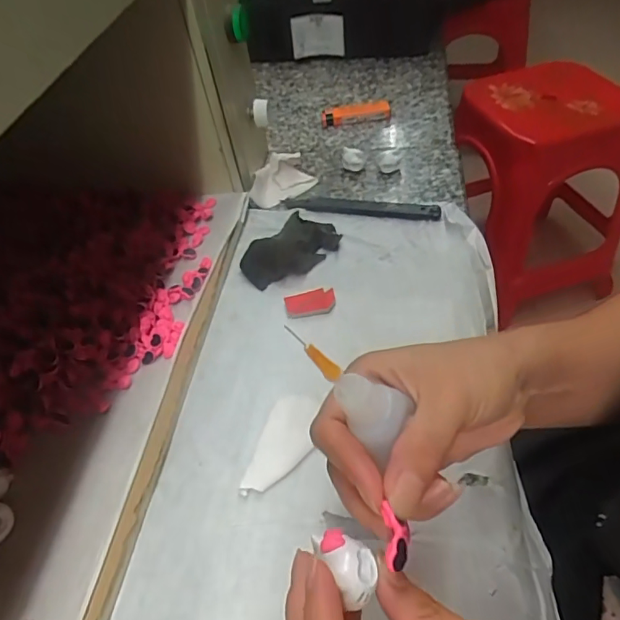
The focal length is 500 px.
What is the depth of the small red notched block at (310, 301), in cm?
39.4
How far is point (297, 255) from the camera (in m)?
0.411
